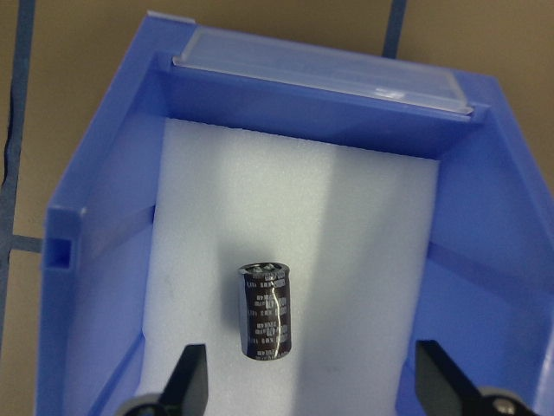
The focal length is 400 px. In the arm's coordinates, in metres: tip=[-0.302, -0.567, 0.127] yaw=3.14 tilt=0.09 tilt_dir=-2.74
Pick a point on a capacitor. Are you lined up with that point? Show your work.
Capacitor: at (264, 290)
Going straight down, the gripper lands at: (290, 302)
Gap right in the picture ~ -0.014 m
Gap up in the picture ~ 0.009 m
Picture right, in the arm's axes = (cos(yaw), sin(yaw)) = (cos(3.14), sin(3.14)) = (-1.000, 0.002)
Picture up, in the arm's axes = (-sin(yaw), cos(yaw)) = (-0.002, -1.000)
Move = gap right * picture right + gap up * picture up = -0.014 * (-1.000, 0.002) + 0.009 * (-0.002, -1.000) = (0.014, -0.009) m
Target = tip + move = (-0.302, -0.567) + (0.014, -0.009) = (-0.288, -0.576) m
Distance to move = sqrt(0.014**2 + (-0.009)**2) = 0.017 m
Lined up (within 0.02 m)? 0.017 < 0.02, so yes
